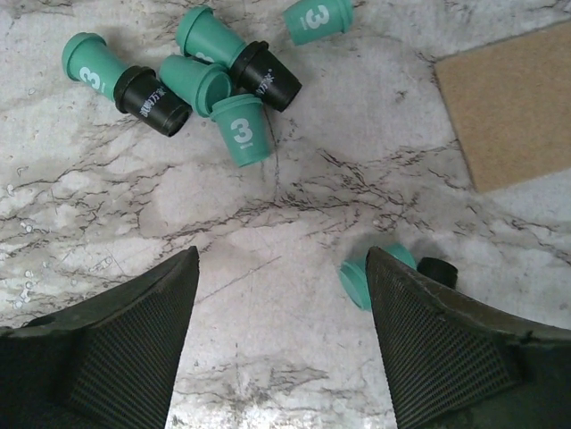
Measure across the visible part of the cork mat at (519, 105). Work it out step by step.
Real span ≈ 10.0 cm
Edge pixels: (500, 41), (540, 175)
Span in pixels = √((540 - 500)² + (175 - 41)²) = 140 px
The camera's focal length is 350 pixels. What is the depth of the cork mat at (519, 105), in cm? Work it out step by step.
Depth = focal length · real span / span in pixels = 350 · 10.0 / 140 = 25.0 cm
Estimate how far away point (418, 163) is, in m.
0.250
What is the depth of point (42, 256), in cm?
25.0
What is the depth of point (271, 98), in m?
0.233
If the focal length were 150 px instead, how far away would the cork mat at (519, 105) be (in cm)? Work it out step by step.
Depth = focal length · real span / span in pixels = 150 · 10.0 / 140 = 10.7 cm
